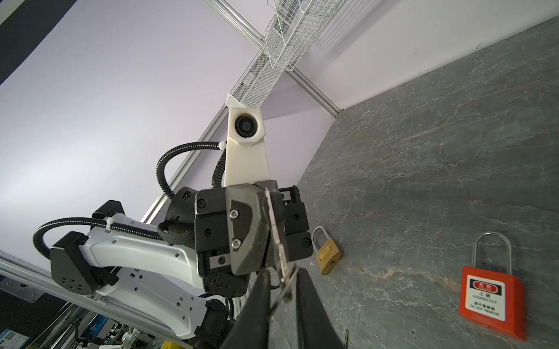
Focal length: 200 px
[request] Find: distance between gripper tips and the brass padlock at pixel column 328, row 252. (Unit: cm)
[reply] 33.2
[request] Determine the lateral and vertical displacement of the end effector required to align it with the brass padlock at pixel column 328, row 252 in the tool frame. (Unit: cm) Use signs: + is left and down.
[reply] -9.6, 23.2
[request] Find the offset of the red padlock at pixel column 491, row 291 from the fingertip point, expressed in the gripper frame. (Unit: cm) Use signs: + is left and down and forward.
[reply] -19.7, 9.3, 5.1
